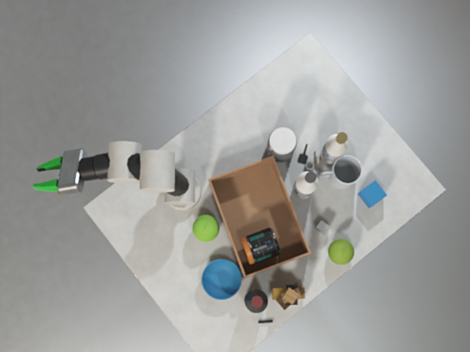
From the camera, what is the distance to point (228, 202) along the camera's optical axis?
6.576ft

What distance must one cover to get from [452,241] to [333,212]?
1.069 meters

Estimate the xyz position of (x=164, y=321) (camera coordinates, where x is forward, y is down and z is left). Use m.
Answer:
(2.807, 0.603, 0.293)

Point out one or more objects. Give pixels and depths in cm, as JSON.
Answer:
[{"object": "cube", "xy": [290, 295], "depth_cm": 183.6}, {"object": "bottle", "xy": [305, 185], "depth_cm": 183.8}]

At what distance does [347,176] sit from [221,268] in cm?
46.3

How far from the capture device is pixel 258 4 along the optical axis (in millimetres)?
3026

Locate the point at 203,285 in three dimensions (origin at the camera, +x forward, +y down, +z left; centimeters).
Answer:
(194.0, 31.4, 8.9)

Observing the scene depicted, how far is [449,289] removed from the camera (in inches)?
111.13

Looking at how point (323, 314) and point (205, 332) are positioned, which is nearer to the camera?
point (205, 332)

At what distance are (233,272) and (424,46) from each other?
1577mm

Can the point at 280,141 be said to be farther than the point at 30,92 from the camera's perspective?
No

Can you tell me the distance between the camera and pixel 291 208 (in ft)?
6.326

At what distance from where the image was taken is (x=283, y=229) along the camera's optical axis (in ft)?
6.532

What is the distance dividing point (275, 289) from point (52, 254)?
1283 millimetres

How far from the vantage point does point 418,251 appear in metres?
2.848

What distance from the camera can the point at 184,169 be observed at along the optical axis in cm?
187.5

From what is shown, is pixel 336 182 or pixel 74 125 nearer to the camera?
pixel 336 182

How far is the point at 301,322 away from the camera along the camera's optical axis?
2.804m
